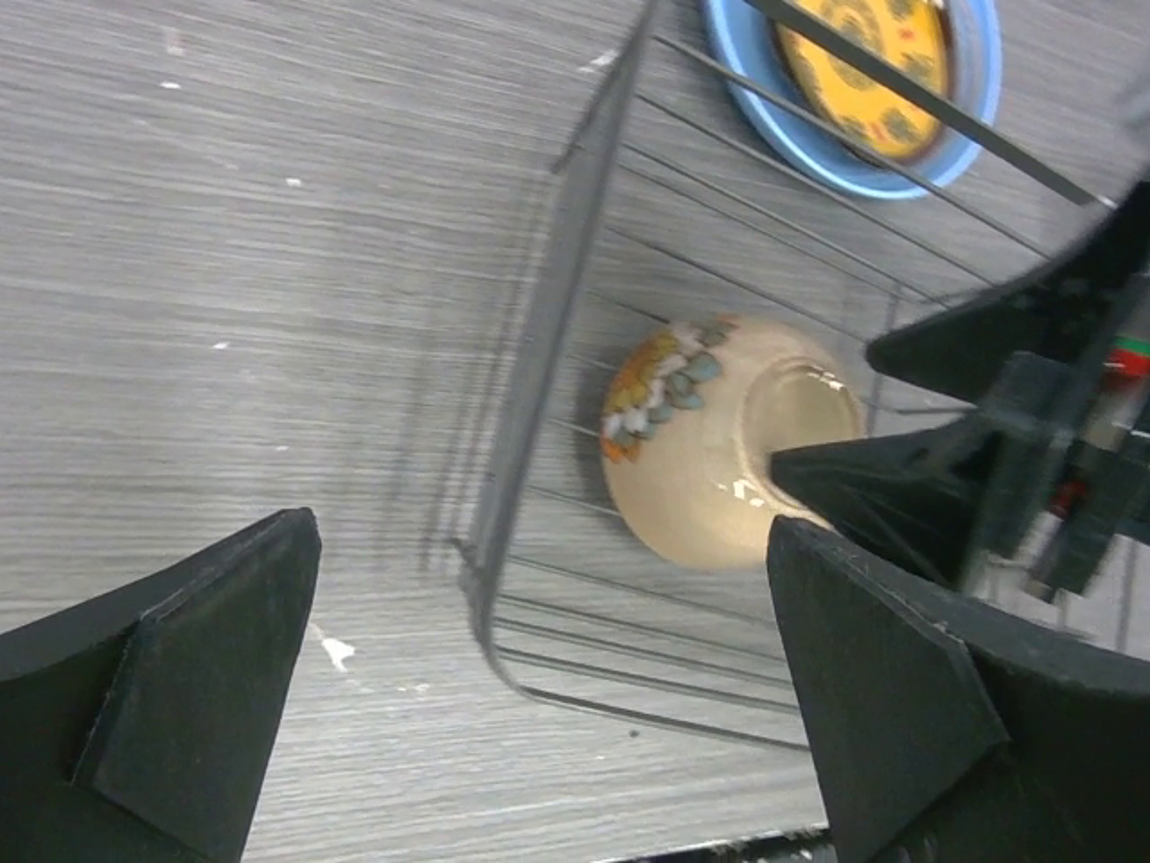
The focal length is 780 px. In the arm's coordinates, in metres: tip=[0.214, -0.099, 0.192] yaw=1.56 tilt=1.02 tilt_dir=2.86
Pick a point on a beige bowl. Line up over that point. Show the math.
Beige bowl: at (730, 394)
Going straight down, the gripper lands at: (365, 518)
Offset right in the image ≈ 0.117 m
Offset up in the image ≈ 0.045 m
Image right, in the arm's axes = (cos(yaw), sin(yaw)) = (cos(1.56), sin(1.56)) = (0.011, 1.000)
Image up, in the arm's axes = (-sin(yaw), cos(yaw)) = (-1.000, 0.011)
Move = offset right × image right + offset up × image up = 0.117 × (0.011, 1.000) + 0.045 × (-1.000, 0.011) = (-0.044, 0.117) m
Target = tip + move = (0.214, -0.099) + (-0.044, 0.117) = (0.170, 0.018) m
Length of the move = √((-0.044)² + 0.117²) = 0.125 m
Lined up already (within 0.02 m)? 0.125 ≥ 0.02, so no
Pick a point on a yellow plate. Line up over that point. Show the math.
Yellow plate: at (915, 36)
Going straight down, the gripper lands at: (365, 518)
Offset right in the image ≈ 0.297 m
Offset up in the image ≈ 0.269 m
Image right, in the arm's axes = (cos(yaw), sin(yaw)) = (cos(1.56), sin(1.56)) = (0.011, 1.000)
Image up, in the arm's axes = (-sin(yaw), cos(yaw)) = (-1.000, 0.011)
Move = offset right × image right + offset up × image up = 0.297 × (0.011, 1.000) + 0.269 × (-1.000, 0.011) = (-0.266, 0.300) m
Target = tip + move = (0.214, -0.099) + (-0.266, 0.300) = (-0.052, 0.201) m
Length of the move = √((-0.266)² + 0.300²) = 0.401 m
Lined up already (within 0.02 m)? 0.401 ≥ 0.02, so no
